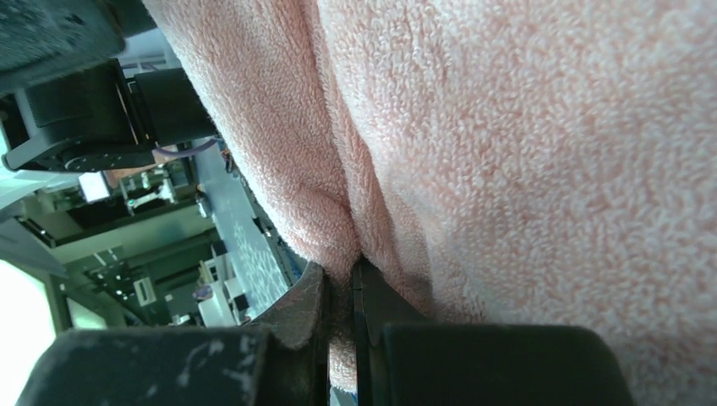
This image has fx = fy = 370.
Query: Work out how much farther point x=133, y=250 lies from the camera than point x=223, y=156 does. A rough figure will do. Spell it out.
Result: One hundred seventy inches.
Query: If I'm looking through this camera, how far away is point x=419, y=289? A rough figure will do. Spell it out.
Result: Four inches.
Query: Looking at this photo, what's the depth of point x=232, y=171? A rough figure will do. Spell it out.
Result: Fifteen inches.
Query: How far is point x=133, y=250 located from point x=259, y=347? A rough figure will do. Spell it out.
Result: Two hundred nineteen inches.
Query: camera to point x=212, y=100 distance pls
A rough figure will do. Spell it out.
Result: Four inches.
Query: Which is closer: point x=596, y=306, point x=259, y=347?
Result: Point x=259, y=347.
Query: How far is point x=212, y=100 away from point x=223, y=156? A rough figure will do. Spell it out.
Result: Twelve inches.
